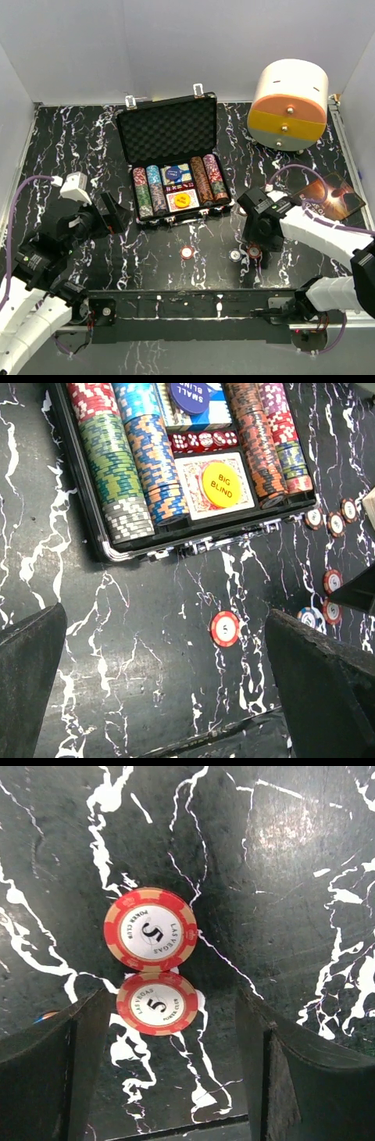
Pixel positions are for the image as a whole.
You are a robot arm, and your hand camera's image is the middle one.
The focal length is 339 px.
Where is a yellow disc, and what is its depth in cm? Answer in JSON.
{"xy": [218, 484], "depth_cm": 35.5}
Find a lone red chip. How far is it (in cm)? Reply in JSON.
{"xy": [224, 629], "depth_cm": 38.2}
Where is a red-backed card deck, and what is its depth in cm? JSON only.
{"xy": [191, 500], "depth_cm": 34.5}
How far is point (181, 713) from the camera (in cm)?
34.7
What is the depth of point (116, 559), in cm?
28.9
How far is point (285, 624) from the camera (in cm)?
12.4
